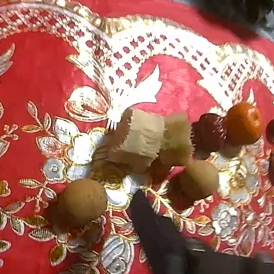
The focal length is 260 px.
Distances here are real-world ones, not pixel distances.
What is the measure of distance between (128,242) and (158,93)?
10.3 centimetres

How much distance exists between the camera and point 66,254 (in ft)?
0.412

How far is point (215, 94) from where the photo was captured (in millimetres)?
209

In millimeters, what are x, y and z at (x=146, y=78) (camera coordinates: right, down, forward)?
(8, -42, 185)

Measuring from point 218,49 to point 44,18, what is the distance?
0.164m

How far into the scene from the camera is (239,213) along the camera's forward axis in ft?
0.597

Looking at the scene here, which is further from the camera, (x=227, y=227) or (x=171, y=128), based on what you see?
(x=227, y=227)

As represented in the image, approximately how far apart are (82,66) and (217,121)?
102 millimetres

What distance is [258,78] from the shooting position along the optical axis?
248 millimetres

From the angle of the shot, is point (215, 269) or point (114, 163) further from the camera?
point (114, 163)

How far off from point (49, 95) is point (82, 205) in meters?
0.073

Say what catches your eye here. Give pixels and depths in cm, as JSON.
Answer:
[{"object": "red patterned cloth", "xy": [24, 79], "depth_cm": 14.7}, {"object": "round tan fruit", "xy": [81, 203], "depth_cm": 11.9}]

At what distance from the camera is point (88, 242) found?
0.435 feet

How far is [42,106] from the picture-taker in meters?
0.146

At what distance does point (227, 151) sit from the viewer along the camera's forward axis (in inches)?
7.65

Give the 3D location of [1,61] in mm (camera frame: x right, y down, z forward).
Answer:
(-86, -50, 144)

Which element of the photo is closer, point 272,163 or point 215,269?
point 215,269

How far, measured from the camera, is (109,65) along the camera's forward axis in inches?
6.92
